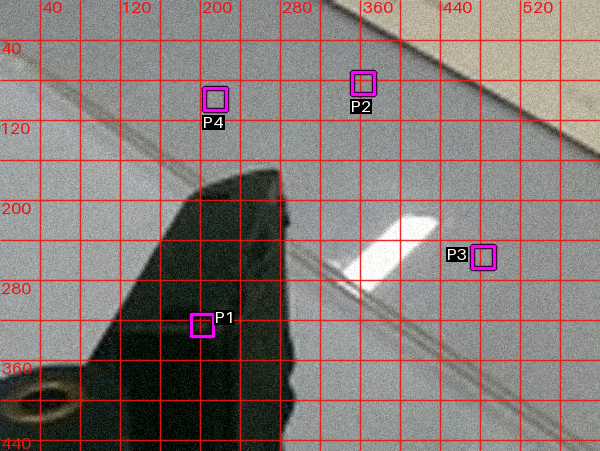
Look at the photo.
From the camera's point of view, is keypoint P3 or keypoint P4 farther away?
Keypoint P4 is more distant.
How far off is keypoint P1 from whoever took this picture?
Depth: 7.9 centimeters.
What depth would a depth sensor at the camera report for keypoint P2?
Estimated at 23.2 centimeters.
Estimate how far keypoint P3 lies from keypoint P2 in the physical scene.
Approximately 6.1 centimeters.
